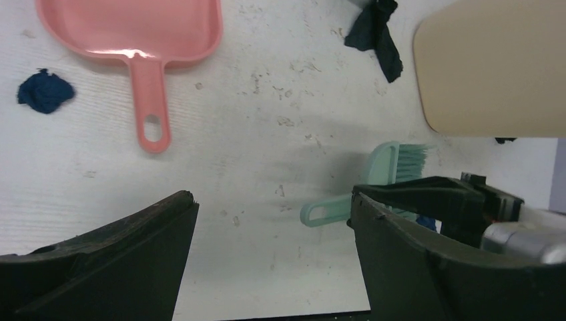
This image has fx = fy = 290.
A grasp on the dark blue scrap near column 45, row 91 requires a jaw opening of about 3.3 centimeters.
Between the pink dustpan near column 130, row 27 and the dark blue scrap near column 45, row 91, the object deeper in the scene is the pink dustpan.
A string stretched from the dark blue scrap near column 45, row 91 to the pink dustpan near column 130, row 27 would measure 9.1 centimeters.
